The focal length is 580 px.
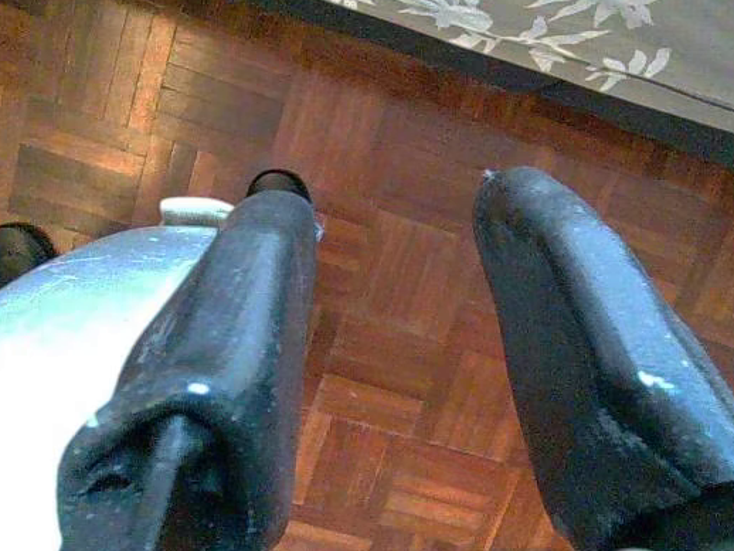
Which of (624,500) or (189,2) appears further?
(189,2)

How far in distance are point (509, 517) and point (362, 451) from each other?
9.54 inches

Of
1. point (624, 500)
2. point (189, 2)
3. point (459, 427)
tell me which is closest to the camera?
point (624, 500)

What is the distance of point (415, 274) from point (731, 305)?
446 millimetres

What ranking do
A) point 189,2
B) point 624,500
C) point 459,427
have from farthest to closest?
point 459,427, point 189,2, point 624,500

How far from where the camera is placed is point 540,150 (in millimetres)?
692

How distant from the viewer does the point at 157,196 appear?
0.681 meters

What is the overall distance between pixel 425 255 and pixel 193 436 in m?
0.661

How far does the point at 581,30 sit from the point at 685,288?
1.556 ft

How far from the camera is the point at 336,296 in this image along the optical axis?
2.359 ft

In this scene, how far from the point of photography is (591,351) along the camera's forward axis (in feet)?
0.195

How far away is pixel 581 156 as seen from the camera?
0.696m

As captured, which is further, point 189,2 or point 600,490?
point 189,2

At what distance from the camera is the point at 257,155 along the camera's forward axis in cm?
67.5

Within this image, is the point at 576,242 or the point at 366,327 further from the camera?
the point at 366,327

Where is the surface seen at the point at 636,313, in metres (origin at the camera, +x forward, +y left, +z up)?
(0.060, -0.029, -0.004)

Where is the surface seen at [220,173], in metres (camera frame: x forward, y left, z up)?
(0.677, 0.173, 0.120)

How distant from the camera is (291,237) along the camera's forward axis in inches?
2.95

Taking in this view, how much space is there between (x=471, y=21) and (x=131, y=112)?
41.5cm

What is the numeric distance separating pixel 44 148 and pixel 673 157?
76.1cm

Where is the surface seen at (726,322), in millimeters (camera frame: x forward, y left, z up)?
(764, -499, -65)

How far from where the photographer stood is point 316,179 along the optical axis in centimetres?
68.6

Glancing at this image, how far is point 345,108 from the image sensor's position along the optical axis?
26.32 inches
